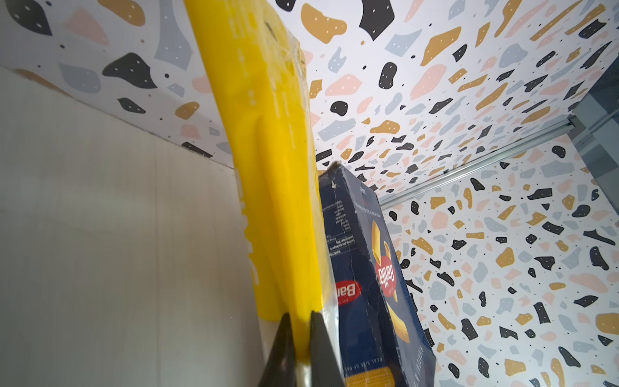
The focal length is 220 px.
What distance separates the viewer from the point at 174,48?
218 millimetres

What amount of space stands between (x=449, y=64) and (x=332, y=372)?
0.427 metres

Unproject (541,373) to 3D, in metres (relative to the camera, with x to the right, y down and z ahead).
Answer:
(0.645, 0.431, 0.591)

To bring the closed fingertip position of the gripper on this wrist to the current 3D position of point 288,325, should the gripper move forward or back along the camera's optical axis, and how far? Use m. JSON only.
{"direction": "back", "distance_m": 0.017}

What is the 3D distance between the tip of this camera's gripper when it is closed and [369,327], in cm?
8.5

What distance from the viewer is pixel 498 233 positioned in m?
0.680

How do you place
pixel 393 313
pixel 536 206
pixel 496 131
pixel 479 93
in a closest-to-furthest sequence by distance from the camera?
pixel 393 313 → pixel 479 93 → pixel 496 131 → pixel 536 206

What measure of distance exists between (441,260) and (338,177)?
737mm

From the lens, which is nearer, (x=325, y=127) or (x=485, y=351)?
(x=325, y=127)

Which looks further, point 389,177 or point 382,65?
point 389,177

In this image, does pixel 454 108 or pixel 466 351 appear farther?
pixel 466 351

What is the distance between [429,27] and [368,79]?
86 millimetres

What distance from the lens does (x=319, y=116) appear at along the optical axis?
355 mm

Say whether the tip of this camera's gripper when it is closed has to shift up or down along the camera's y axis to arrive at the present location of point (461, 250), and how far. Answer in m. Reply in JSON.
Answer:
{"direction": "down", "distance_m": 0.094}

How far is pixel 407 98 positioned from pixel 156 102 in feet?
1.249

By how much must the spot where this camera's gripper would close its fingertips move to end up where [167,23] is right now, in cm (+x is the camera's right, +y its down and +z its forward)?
(-12.6, -20.5, 10.5)

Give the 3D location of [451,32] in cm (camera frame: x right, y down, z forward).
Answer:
(19.3, -21.3, 28.9)

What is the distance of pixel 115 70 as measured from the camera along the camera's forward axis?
22.5cm

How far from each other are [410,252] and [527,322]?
342 millimetres

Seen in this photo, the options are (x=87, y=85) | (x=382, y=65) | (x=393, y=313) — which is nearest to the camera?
(x=393, y=313)

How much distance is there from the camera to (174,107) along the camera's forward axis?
28.0 centimetres

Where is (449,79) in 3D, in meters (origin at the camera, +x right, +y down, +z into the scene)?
(0.242, -0.196, 0.365)

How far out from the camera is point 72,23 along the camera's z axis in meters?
0.183

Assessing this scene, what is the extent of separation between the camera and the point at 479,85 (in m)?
0.401

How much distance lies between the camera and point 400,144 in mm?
503

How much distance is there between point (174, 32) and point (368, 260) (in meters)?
0.261

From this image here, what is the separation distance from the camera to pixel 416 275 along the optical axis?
77.6cm
